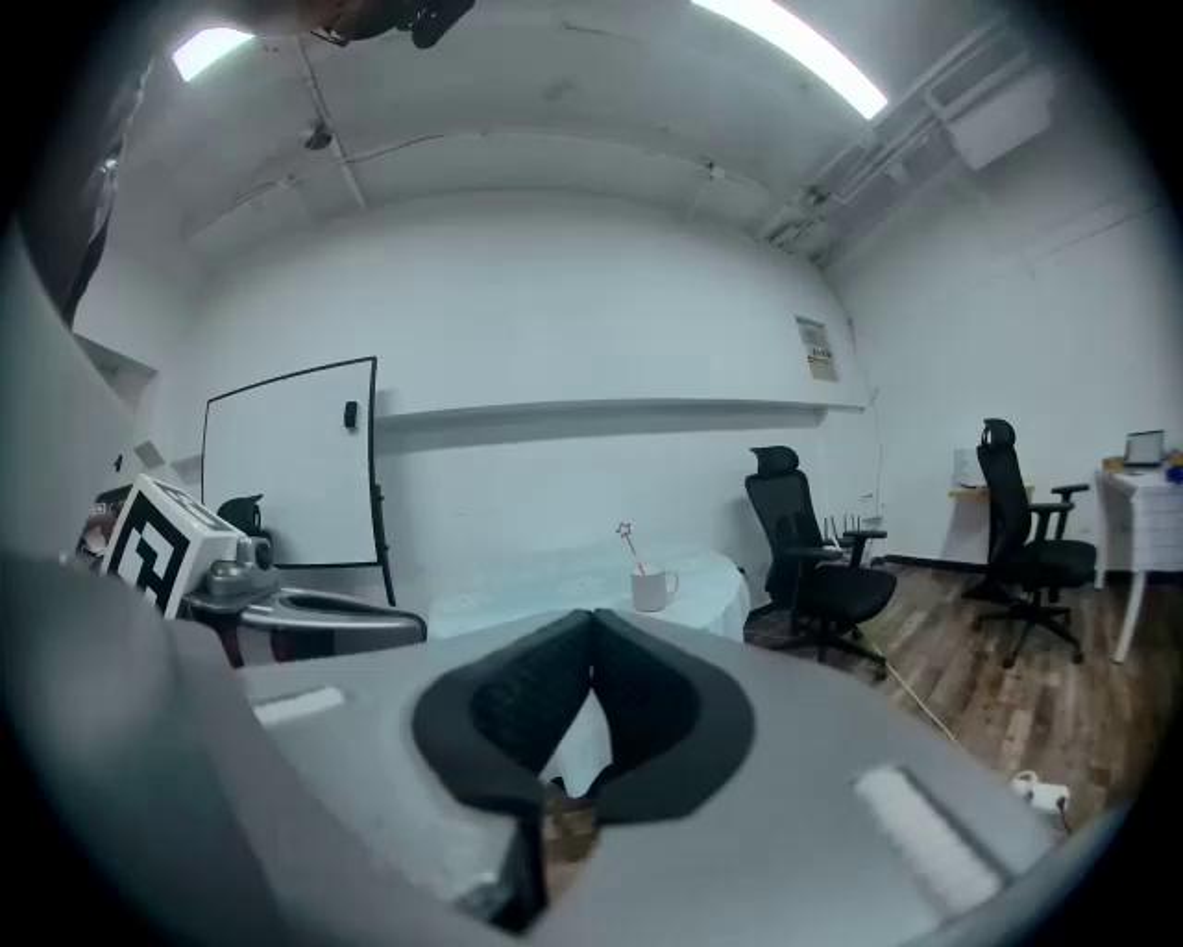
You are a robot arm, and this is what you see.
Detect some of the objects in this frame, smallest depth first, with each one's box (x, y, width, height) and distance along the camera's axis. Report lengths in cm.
- white mug: [632, 572, 46, 40]; 61.4 cm
- white desk: [429, 542, 321, 255]; 64.3 cm
- black office chair: [745, 446, 151, 235]; 99.0 cm

